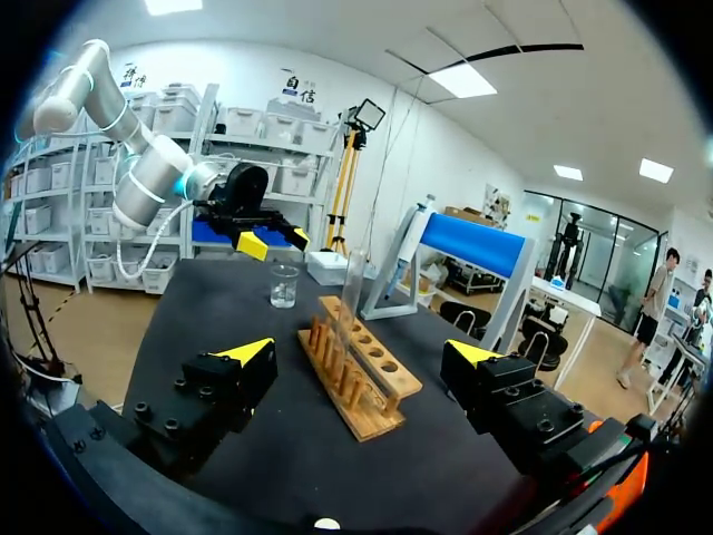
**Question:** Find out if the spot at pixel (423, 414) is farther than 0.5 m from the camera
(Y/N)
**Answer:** N

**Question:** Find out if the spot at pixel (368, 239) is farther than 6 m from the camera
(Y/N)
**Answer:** N

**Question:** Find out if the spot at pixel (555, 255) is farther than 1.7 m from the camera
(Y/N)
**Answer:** Y

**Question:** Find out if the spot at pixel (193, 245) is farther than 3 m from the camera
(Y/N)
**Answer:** N

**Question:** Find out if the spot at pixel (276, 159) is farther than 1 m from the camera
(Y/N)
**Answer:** Y

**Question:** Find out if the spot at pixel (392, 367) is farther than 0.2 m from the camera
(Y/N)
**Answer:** Y

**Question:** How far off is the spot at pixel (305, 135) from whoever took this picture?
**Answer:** Its depth is about 1.72 m.

